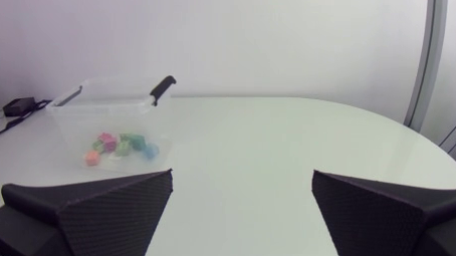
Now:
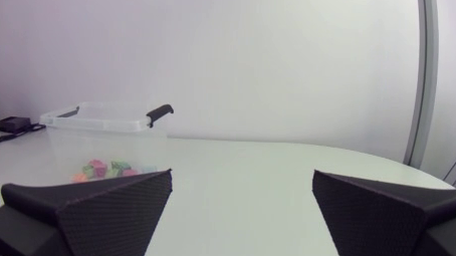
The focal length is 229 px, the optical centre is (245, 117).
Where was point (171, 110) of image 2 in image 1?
[173, 81]
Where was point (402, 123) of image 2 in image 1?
[404, 82]
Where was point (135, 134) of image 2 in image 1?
[140, 115]
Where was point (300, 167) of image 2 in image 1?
[303, 130]
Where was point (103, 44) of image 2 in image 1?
[98, 14]
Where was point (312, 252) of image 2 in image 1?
[311, 218]
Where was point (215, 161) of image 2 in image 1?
[219, 122]
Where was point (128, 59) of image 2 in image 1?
[125, 26]
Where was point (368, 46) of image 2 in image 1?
[372, 4]
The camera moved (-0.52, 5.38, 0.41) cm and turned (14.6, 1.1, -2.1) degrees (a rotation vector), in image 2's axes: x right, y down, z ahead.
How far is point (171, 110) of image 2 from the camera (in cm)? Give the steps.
Match in image 1: (173, 81)
Lens distortion: small
With the camera's turn undone = (173, 81) rotated by (-14.6, -1.1, 2.1) degrees = (169, 137)
Disparity in y = 137 - 110 = 27 px
Pixels from centre = 137 - 117 = 20 px
Depth = (focal length · move down - pixels from centre · move ahead) / disparity = (229 · 5.38 - 20 · 0.41) / 27 = (1232.02 - 8.2) / 27 = 1223.82 / 27 = 45.3 cm
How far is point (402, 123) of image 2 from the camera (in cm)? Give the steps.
Match in image 1: (404, 82)
Lens distortion: too large to triangulate
Estimated depth ≈ 80.0 cm
